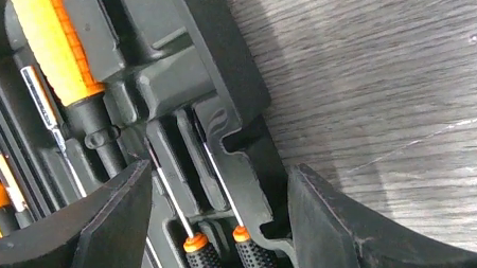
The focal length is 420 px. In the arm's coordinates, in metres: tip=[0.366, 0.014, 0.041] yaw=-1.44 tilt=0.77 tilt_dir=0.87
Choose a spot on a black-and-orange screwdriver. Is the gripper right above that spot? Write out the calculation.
Black-and-orange screwdriver: at (200, 253)
Spot straight below the gripper: (219, 169)
Gap right in the picture ≈ -0.012 m
Gap up in the picture ≈ -0.043 m
Picture right, in the arm's axes = (cos(yaw), sin(yaw)) = (cos(-1.44), sin(-1.44)) = (0.130, -0.991)
Picture up, in the arm's axes = (-sin(yaw), cos(yaw)) = (0.991, 0.130)
Move = gap right × picture right + gap up × picture up = -0.012 × (0.130, -0.991) + (-0.043) × (0.991, 0.130) = (-0.044, 0.006) m
Target = tip + move = (0.366, 0.014) + (-0.044, 0.006) = (0.322, 0.020) m
Distance to move = √((-0.044)² + 0.006²) = 0.044 m
Lined up (within 0.02 m)? 0.044 ≥ 0.02, so no
